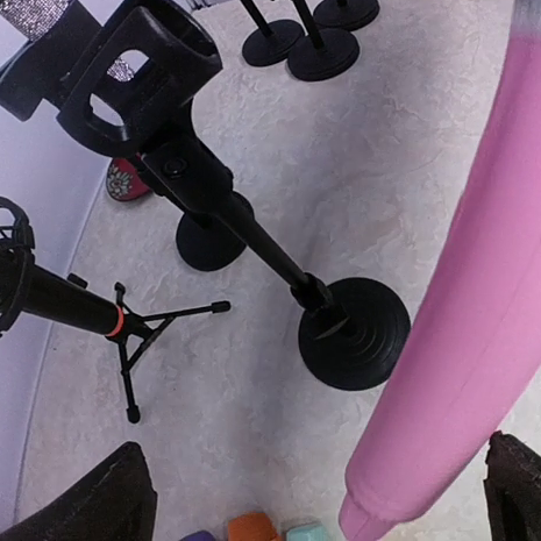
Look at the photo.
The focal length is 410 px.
does the tool need to go right to center on the tripod stand located at x=114, y=326
Return JSON.
Answer:
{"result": false}
